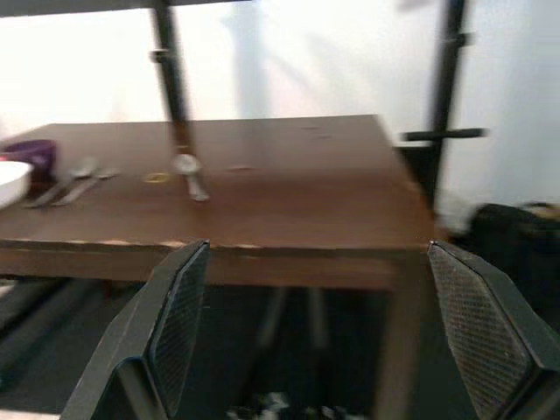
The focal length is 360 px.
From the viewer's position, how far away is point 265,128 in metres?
0.87

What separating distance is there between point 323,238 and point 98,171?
474 mm

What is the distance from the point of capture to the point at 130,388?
0.07m

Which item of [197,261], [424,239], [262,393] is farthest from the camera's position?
[262,393]

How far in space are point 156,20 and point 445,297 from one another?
1146 mm

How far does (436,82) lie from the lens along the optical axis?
996 millimetres

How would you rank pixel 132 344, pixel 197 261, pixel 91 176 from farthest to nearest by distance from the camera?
1. pixel 91 176
2. pixel 197 261
3. pixel 132 344

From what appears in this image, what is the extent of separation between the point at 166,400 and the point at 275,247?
331 mm

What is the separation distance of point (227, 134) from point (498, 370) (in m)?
0.82

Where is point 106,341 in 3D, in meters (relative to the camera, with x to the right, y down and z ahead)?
(-0.035, 0.028, 0.071)

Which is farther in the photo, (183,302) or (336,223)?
(336,223)

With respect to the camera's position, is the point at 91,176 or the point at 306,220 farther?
the point at 91,176

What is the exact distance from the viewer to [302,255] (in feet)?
1.29

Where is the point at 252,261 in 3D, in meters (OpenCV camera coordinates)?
(-0.032, 0.065, 0.403)

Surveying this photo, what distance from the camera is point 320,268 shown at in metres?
0.39

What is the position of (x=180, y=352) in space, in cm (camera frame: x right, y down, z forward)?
(-2.2, 3.3, 7.9)

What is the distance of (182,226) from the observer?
459mm

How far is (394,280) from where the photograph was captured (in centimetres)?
38.7

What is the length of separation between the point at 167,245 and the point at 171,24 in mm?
880

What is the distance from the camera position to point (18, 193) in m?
0.56

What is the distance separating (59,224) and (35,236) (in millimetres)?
34

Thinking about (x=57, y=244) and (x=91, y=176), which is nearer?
(x=57, y=244)

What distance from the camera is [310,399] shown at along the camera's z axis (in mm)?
824
